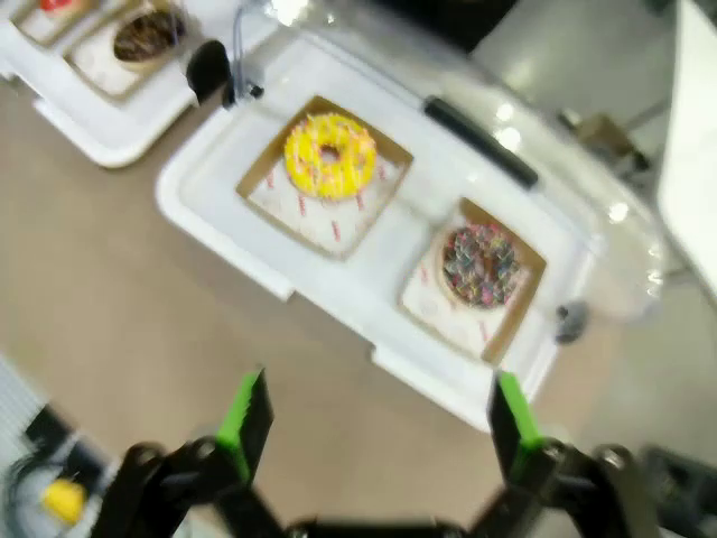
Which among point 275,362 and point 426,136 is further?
point 426,136

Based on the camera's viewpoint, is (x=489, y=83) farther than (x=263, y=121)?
No

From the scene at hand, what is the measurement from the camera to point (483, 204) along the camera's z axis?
45.2 centimetres

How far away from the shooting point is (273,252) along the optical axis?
39.1cm

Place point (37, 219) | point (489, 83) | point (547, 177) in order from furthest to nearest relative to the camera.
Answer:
point (37, 219) → point (489, 83) → point (547, 177)

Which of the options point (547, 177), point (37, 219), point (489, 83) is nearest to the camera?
point (547, 177)

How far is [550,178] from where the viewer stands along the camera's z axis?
276mm

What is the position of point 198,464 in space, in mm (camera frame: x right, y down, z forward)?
(-41, 47, 90)

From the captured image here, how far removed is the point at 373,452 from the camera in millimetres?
397

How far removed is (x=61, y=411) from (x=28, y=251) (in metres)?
0.181

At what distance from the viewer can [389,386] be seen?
411mm

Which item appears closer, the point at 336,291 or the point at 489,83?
the point at 489,83

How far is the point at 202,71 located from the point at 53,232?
0.787 feet

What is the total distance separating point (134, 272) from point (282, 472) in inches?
9.99

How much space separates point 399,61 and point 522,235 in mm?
266

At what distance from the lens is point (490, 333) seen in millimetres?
429

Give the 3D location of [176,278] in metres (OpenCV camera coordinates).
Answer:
(-0.185, 0.001, 0.382)

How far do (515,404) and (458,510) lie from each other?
376 millimetres

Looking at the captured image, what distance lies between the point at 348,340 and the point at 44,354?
1.104 feet

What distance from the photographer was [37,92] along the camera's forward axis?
34.6 cm

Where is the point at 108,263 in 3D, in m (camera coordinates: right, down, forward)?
(-0.262, -0.014, 0.368)

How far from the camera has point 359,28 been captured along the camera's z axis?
284 millimetres

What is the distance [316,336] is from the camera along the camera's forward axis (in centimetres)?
40.3
